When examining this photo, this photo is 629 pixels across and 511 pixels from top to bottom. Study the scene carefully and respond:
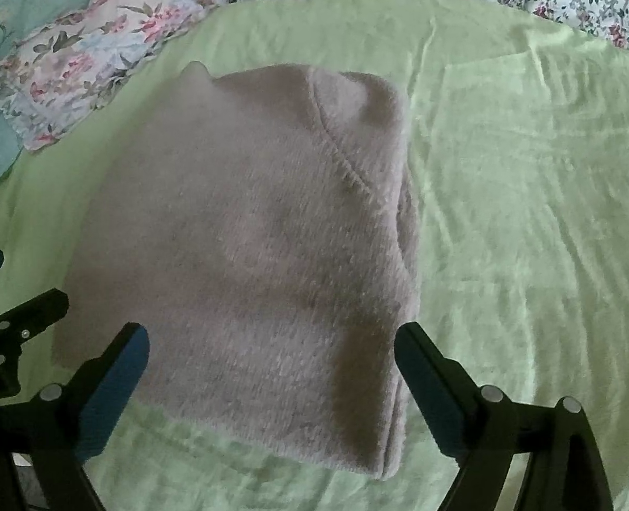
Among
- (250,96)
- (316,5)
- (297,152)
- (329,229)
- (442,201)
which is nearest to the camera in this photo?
(329,229)

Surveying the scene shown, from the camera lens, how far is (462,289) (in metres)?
0.18

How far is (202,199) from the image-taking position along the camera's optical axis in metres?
0.18

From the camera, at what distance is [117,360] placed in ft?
0.26

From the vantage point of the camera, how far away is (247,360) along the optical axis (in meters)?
0.14

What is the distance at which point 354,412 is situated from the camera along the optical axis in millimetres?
129

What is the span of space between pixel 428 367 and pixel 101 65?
0.60 m

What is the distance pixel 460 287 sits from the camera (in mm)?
186

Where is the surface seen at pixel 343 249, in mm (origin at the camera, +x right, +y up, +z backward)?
(14, 3, -153)

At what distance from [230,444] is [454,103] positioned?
1.053ft

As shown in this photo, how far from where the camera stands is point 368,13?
1.134ft

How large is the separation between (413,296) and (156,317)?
0.421 ft

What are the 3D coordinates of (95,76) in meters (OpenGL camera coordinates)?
(-0.358, 0.300, -0.392)

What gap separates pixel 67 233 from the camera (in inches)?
10.52

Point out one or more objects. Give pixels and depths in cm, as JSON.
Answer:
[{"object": "pale pinkish-grey knit", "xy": [252, 257], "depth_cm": 15.9}]

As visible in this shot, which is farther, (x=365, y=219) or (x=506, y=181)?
(x=506, y=181)

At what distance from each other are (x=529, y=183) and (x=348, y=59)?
233 mm

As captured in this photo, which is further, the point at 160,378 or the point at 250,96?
the point at 250,96
